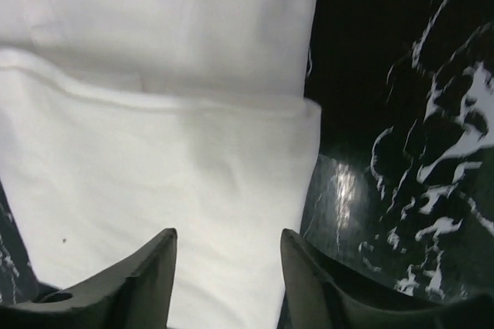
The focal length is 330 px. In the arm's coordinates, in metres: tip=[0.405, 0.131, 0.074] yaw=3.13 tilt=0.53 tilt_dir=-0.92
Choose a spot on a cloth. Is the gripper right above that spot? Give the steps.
Cloth: at (234, 40)
Going straight down, the gripper lands at: (257, 190)
Error right in the image ≈ -0.017 m
Error up in the image ≈ 0.080 m
Image right, in the arm's axes = (cos(yaw), sin(yaw)) = (cos(3.13), sin(3.13)) = (-1.000, 0.012)
Image up, in the arm's axes = (-sin(yaw), cos(yaw)) = (-0.012, -1.000)
Move = error right × image right + error up × image up = -0.017 × (-1.000, 0.012) + 0.080 × (-0.012, -1.000) = (0.016, -0.080) m
Goal = tip + move = (0.405, 0.131) + (0.016, -0.080) = (0.421, 0.051) m
Length of the move = √(0.016² + (-0.080)²) = 0.082 m
Lined up (within 0.02 m)? 0.082 ≥ 0.02, so no
